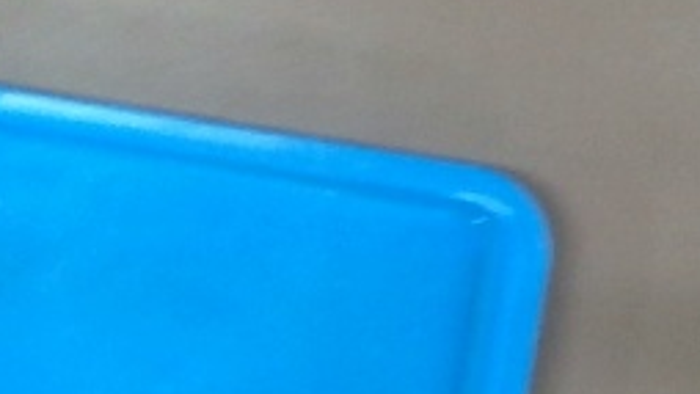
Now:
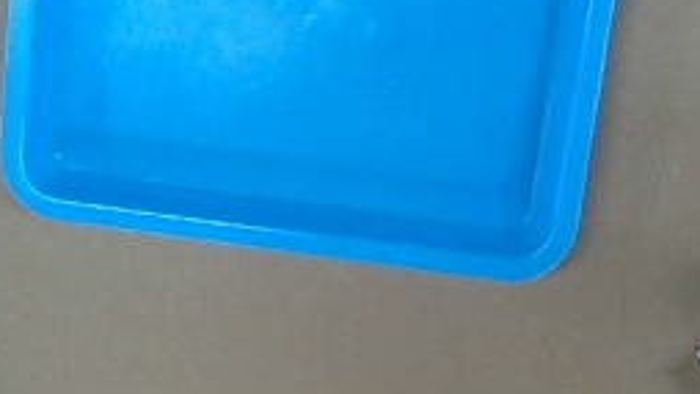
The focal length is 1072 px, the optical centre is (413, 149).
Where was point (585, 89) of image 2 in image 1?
out of view
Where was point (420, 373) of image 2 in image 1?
out of view
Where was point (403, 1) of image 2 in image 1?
[271, 377]
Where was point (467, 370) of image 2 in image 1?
out of view
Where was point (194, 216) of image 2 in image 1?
out of view
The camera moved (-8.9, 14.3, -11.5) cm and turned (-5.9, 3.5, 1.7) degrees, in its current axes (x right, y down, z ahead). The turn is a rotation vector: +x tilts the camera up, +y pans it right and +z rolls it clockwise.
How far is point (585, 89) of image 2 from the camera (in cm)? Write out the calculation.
Match in image 1: out of view, so can't triangulate
Depth: about 60.1 cm
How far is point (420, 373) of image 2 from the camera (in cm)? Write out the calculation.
Match in image 1: out of view, so can't triangulate
Depth: about 65.7 cm
